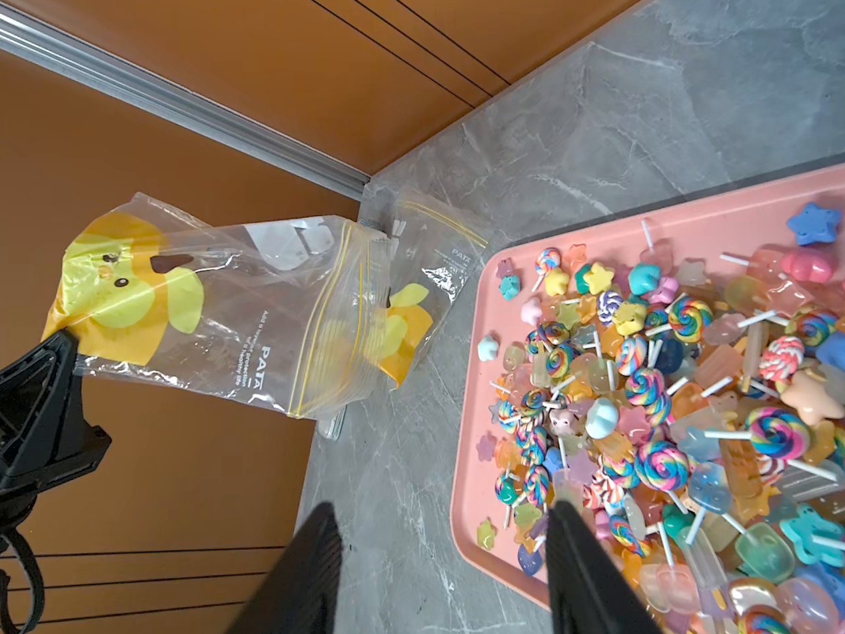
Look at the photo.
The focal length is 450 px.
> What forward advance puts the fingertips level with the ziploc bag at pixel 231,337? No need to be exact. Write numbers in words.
twenty-three centimetres
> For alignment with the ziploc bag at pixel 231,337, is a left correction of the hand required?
yes
